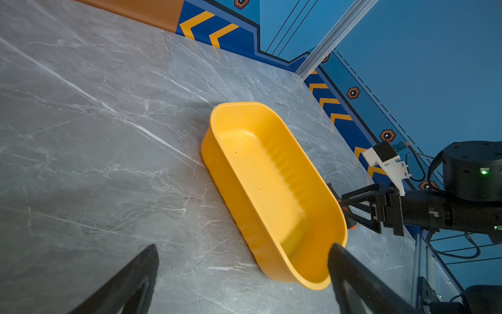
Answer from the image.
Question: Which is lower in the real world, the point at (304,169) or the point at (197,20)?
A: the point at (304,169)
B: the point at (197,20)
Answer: B

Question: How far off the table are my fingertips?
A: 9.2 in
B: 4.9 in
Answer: B

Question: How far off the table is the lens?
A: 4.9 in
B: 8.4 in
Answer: B

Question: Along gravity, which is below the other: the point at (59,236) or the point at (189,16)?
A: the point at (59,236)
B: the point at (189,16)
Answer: A

